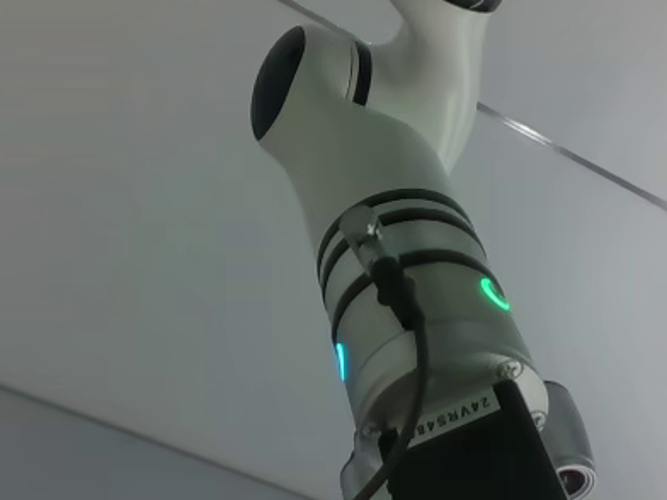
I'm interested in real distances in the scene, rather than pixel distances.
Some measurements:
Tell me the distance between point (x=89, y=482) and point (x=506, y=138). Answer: Roughly 38.7 centimetres
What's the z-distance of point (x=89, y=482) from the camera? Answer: Roughly 73.3 centimetres
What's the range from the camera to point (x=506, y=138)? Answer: Roughly 74.3 centimetres
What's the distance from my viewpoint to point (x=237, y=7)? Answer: Roughly 70.5 centimetres
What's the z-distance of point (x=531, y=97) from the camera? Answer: Roughly 73.0 centimetres
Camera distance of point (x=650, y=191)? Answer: Roughly 76.4 centimetres
